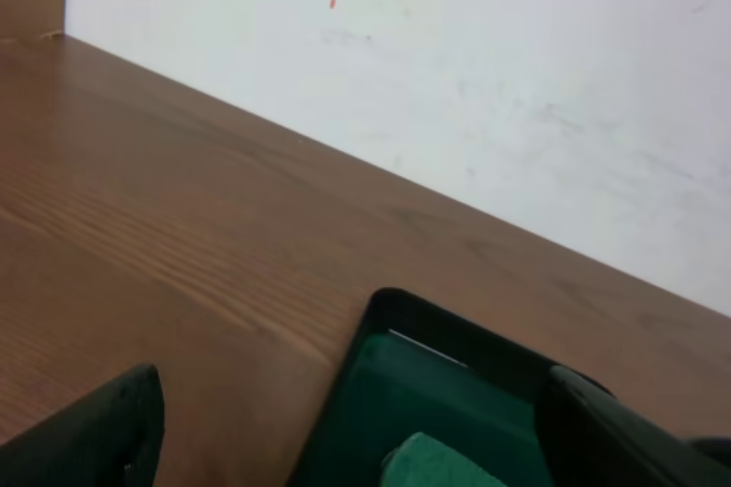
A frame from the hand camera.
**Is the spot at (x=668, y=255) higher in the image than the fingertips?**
yes

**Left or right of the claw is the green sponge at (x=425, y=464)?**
right

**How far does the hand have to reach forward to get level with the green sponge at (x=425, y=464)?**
0.098 meters

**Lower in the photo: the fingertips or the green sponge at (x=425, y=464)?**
the green sponge at (x=425, y=464)

